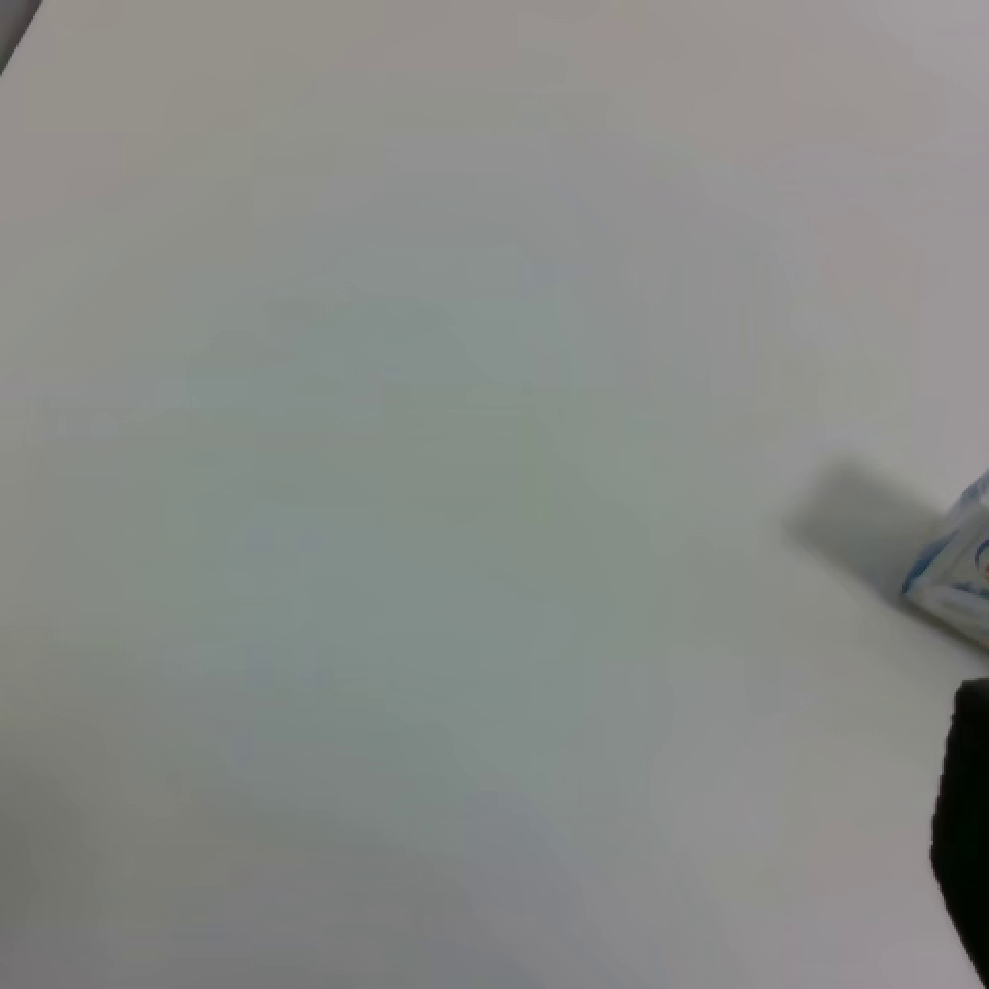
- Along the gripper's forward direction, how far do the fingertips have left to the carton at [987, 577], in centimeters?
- 23.2 cm.
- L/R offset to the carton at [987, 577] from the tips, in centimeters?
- Right by 17.5 cm.
